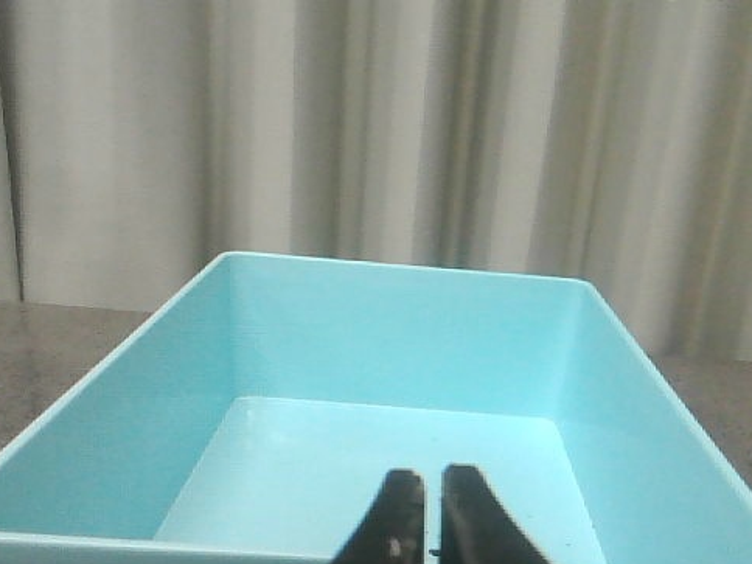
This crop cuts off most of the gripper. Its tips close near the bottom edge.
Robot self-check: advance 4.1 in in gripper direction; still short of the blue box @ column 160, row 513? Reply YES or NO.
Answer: YES
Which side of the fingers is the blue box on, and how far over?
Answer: Left 5.1 in
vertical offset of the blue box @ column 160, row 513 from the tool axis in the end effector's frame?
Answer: Down 5.5 in
